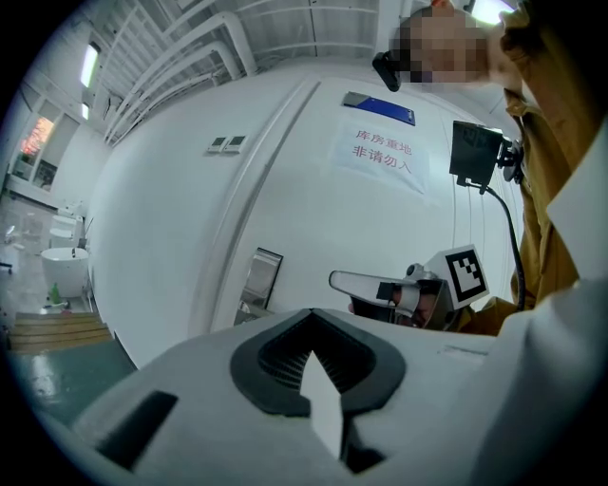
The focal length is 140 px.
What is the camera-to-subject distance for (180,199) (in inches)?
18.47

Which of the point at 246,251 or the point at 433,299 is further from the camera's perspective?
the point at 246,251

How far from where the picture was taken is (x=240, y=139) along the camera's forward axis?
0.478m

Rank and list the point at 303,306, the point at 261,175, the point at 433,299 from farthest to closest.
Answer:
the point at 261,175 → the point at 303,306 → the point at 433,299

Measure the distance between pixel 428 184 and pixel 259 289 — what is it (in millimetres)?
565

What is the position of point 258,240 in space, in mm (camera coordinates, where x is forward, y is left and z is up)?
(362, 122, 3)

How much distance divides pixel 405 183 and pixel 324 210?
0.253 meters

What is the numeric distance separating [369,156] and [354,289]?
0.399 m

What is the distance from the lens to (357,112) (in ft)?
1.340

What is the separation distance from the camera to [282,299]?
330mm

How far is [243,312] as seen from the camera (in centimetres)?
31.6

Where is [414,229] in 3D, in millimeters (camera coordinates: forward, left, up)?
(325, -287, 33)

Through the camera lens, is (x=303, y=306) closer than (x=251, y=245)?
Yes

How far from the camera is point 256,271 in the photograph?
0.338m

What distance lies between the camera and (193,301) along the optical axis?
1.209 feet

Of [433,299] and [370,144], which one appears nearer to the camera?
[433,299]

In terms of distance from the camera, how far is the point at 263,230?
366 millimetres

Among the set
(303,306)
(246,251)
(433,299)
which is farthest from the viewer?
(246,251)

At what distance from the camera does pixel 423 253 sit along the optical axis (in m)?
0.313

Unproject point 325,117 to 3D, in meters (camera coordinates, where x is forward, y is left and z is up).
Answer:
(0.418, -0.070, 0.450)

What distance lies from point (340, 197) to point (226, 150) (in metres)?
0.496

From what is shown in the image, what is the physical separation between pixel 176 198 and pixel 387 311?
2.547ft

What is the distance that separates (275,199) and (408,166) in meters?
0.411
